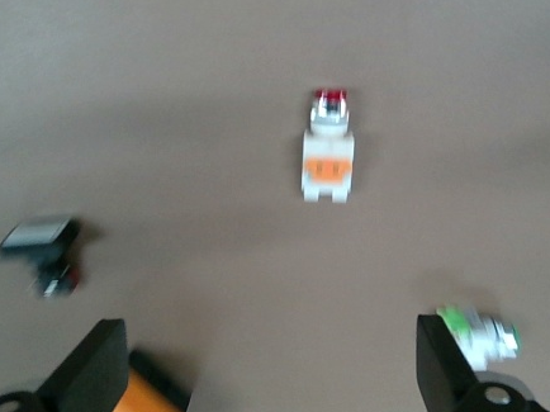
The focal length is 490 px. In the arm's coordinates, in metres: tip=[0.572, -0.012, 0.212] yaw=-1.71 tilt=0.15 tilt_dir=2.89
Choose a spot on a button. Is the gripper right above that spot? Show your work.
Button: pixel (327, 156)
Where the gripper would land: (297, 152)
Offset right in the image ≈ 0.023 m
Offset up in the image ≈ 0.004 m
Image right, in the arm's axes = (cos(yaw), sin(yaw)) = (cos(-1.71), sin(-1.71)) = (-0.139, -0.990)
Image up, in the arm's axes = (-sin(yaw), cos(yaw)) = (0.990, -0.139)
Move = offset right × image right + offset up × image up = 0.023 × (-0.139, -0.990) + 0.004 × (0.990, -0.139) = (0.001, -0.023) m
New position = tip + move = (0.572, -0.012) + (0.001, -0.023) = (0.573, -0.035) m
Distance to move = √(0.001² + (-0.023)²) = 0.023 m
Lined up (within 0.02 m)? 0.023 ≥ 0.02, so no
